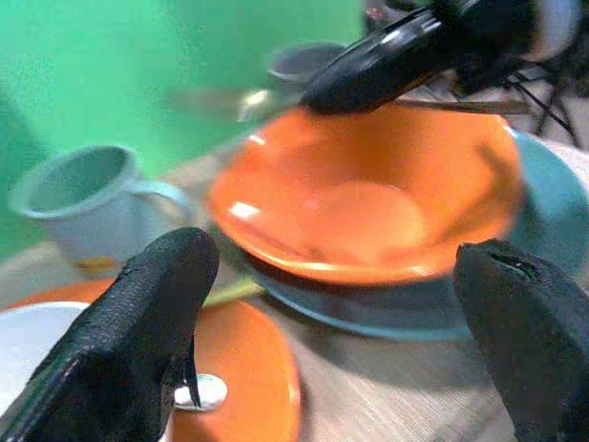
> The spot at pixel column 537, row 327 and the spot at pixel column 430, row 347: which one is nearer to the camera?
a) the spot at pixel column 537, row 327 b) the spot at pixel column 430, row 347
a
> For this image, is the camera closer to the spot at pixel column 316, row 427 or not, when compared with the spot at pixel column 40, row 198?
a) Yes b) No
a
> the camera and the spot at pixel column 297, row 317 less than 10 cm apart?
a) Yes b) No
b
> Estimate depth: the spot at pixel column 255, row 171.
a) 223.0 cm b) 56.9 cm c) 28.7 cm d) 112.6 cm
c
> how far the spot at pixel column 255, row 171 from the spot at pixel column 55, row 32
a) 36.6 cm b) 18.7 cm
b
